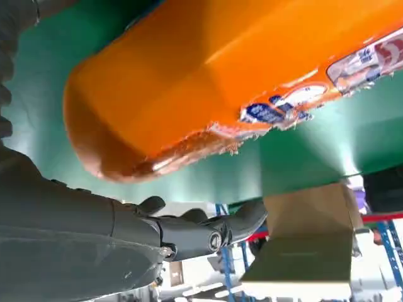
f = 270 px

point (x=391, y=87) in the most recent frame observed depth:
10 in.
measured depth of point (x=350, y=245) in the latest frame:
22 in.
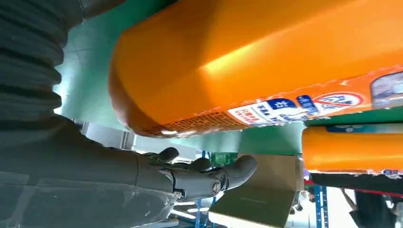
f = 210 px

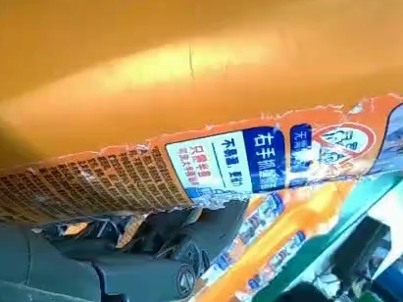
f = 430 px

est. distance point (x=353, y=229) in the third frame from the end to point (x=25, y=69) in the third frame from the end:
27 in.
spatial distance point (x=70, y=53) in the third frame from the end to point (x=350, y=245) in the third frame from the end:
24 in.
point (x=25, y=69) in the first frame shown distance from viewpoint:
7 in.
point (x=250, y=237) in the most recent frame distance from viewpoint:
15 in.
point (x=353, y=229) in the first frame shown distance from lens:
25 in.
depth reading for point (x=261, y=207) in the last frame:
15 in.
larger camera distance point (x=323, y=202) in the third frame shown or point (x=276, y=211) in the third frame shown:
Point (x=323, y=202) in the third frame shown.
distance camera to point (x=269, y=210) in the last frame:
15 in.
